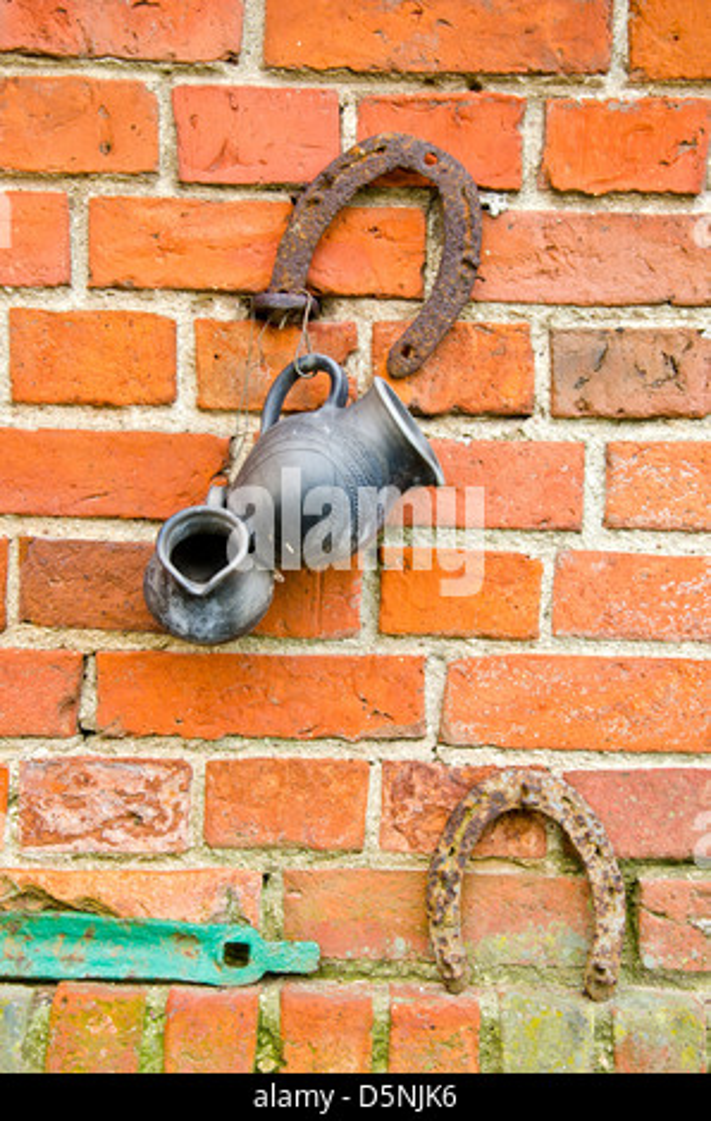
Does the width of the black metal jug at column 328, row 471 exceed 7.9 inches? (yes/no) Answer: No.
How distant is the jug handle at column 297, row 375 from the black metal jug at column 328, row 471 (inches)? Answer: 3.8 inches.
